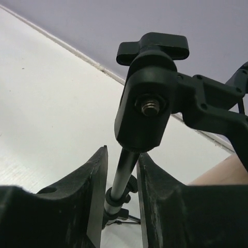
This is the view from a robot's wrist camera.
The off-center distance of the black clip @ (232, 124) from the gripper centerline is 7.2 cm to the right.
